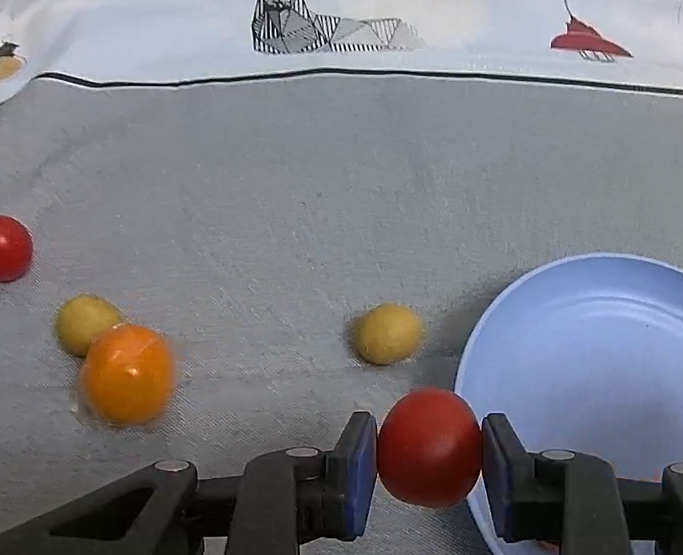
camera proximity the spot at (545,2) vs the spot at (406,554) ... the spot at (406,554)
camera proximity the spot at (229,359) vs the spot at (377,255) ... the spot at (229,359)
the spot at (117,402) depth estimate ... 21.6 cm
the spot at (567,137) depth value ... 37.8 cm
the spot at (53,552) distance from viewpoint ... 6.7 cm
